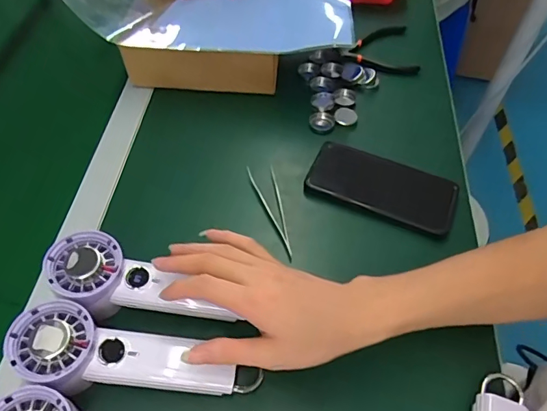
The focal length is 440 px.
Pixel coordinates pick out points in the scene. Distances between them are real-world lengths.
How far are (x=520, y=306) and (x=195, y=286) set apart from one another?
0.262 metres

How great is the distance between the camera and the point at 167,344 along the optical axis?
0.370 meters

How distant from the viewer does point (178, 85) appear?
0.581 metres

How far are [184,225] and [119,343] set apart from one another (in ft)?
1.482

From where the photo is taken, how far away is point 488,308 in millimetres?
361

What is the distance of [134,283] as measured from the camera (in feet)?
1.271

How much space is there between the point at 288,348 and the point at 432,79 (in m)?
0.461

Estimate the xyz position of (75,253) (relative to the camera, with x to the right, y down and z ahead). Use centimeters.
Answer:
(-16.6, 4.1, 37.3)

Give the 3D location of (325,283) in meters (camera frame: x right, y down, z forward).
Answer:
(0.042, 0.063, 0.359)

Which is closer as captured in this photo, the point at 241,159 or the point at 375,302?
the point at 375,302

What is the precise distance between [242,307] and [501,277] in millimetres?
213

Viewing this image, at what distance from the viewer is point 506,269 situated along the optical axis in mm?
368

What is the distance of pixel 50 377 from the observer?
12.92 inches

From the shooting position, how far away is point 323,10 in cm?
65.6

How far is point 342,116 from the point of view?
1.836ft

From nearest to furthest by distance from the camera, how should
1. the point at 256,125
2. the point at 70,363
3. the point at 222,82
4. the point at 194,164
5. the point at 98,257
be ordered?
the point at 70,363 → the point at 98,257 → the point at 222,82 → the point at 256,125 → the point at 194,164

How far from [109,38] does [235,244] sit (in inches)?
12.83

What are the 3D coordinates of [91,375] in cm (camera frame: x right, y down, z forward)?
(-14.3, 13.4, 34.9)

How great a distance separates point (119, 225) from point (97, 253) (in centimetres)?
42.2

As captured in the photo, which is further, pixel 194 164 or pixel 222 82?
pixel 194 164

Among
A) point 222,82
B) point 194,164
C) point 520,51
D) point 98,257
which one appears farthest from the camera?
point 520,51

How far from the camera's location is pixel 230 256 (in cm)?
36.4

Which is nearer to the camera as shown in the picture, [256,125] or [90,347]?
[90,347]
